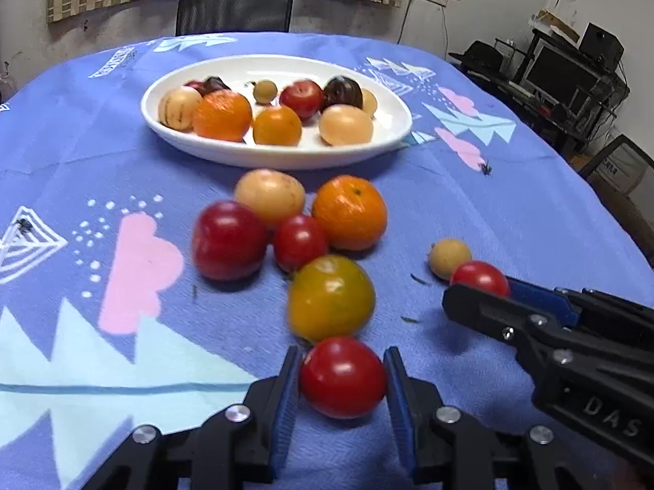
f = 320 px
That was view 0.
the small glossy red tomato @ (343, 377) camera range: 101 millimetres
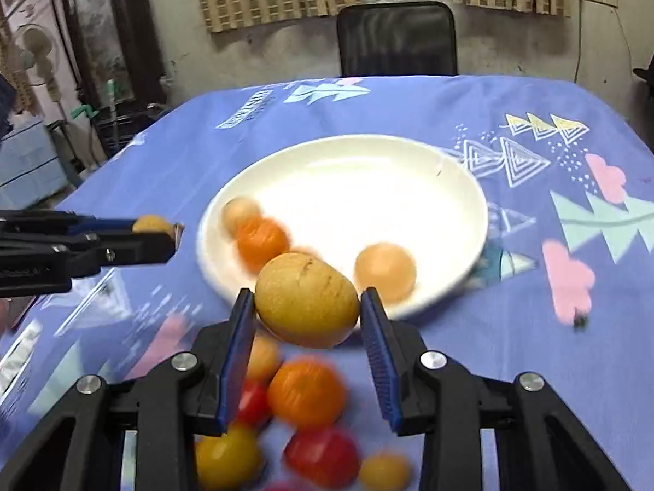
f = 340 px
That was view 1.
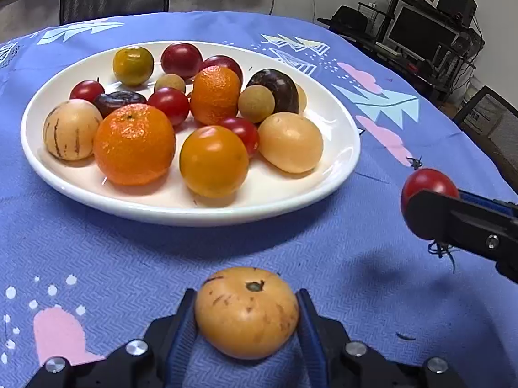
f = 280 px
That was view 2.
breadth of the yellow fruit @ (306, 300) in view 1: 37 millimetres
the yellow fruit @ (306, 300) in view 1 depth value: 106 millimetres
